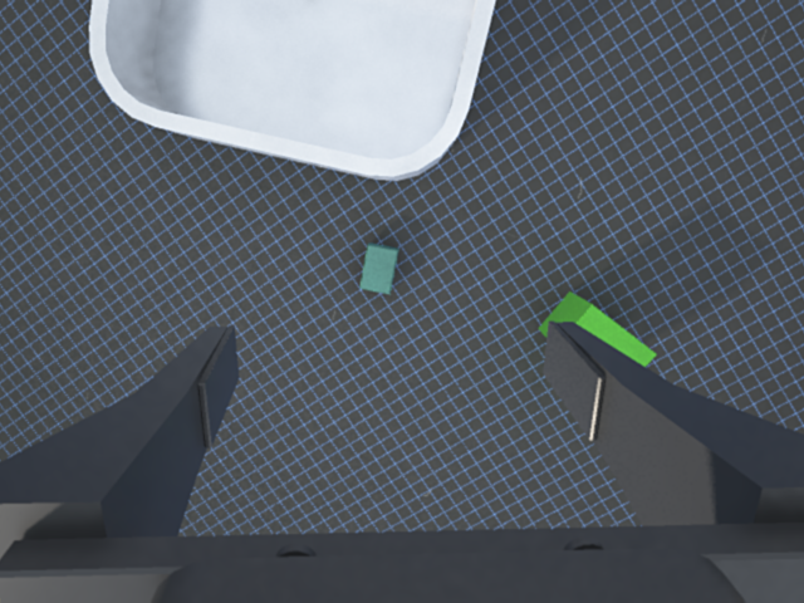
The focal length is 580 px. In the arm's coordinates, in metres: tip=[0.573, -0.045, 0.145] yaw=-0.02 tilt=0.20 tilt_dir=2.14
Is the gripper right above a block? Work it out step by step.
Block: at (378, 268)
Where the gripper would land: (406, 267)
Gap right in the picture ≈ -0.016 m
Gap up in the picture ≈ 0.001 m
Picture right, in the arm's axes = (cos(yaw), sin(yaw)) = (cos(-0.02), sin(-0.02)) = (1.000, -0.020)
Picture up, in the arm's axes = (-sin(yaw), cos(yaw)) = (0.020, 1.000)
Move = gap right · picture right + gap up · picture up = -0.016 · (1.000, -0.020) + 0.001 · (0.020, 1.000) = (-0.016, 0.001) m
Target = tip + move = (0.573, -0.045) + (-0.016, 0.001) = (0.557, -0.044) m
Distance to move = √((-0.016)² + 0.001²) = 0.016 m
Lined up (within 0.02 m)? 0.016 < 0.02, so yes
